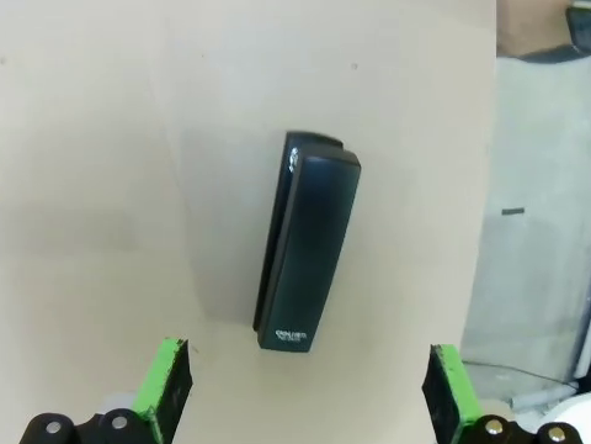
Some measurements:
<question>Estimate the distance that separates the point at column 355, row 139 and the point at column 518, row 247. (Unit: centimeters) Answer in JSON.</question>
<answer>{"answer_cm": 117}</answer>
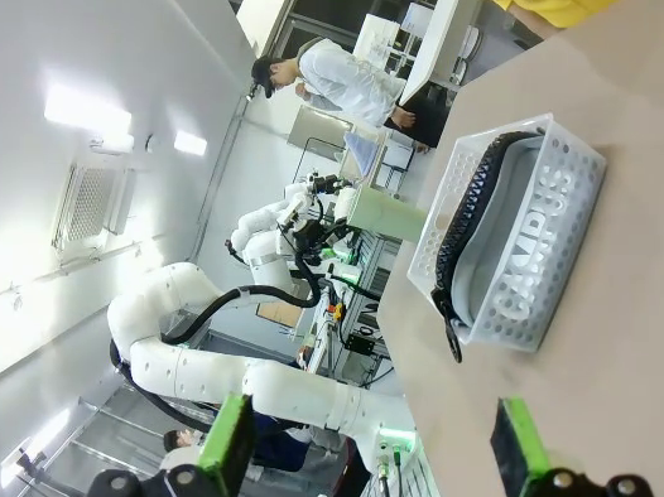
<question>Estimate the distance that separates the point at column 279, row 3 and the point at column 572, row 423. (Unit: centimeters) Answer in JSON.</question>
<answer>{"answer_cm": 549}</answer>
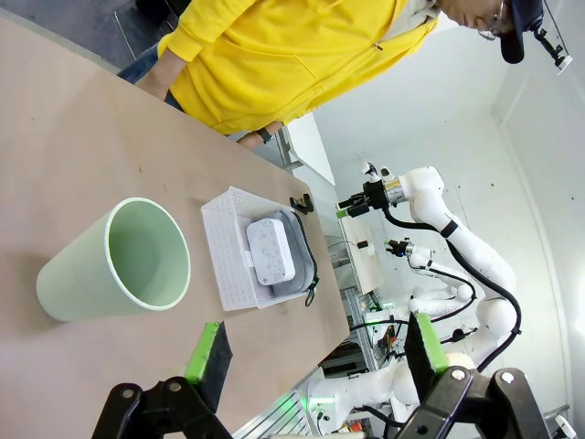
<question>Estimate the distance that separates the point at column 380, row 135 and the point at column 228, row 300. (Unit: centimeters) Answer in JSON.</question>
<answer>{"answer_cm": 321}</answer>
